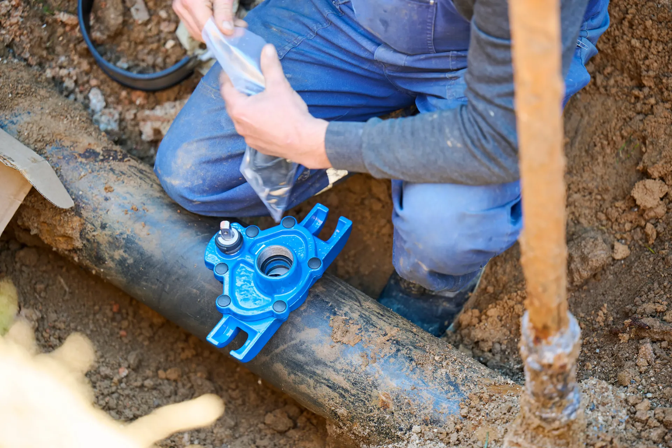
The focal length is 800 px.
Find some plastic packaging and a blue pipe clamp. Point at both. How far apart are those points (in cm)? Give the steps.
Plastic packaging: at (252, 83), depth ≈ 104.2 cm
Blue pipe clamp: at (268, 274), depth ≈ 108.9 cm
Offset across the image ≈ 25.3 cm
Depth offset = 108.9 - 104.2 = 4.7 cm
Distance = √(offset across the image² + depth offset²) = √(25.3² + 4.7²) = 25.7 cm
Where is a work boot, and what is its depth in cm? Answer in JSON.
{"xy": [425, 303], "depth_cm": 124.7}
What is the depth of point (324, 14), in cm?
114.4
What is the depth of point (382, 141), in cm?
94.6
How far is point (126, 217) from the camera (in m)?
1.174
